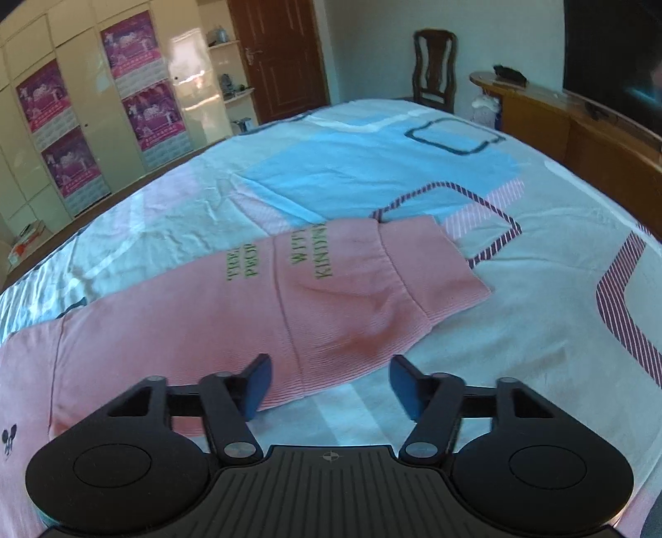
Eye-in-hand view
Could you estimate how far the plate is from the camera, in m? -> I'd need a view that shows the plate, and this one doesn't.
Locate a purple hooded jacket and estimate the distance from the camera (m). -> I don't see any purple hooded jacket in this image.
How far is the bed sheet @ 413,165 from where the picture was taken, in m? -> about 0.312 m
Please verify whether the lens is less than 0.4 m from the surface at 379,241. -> yes
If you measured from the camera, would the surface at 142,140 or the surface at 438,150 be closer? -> the surface at 438,150
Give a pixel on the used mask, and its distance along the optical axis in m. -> No used mask in view, so I can't say.
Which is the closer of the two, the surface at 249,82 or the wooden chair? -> the wooden chair
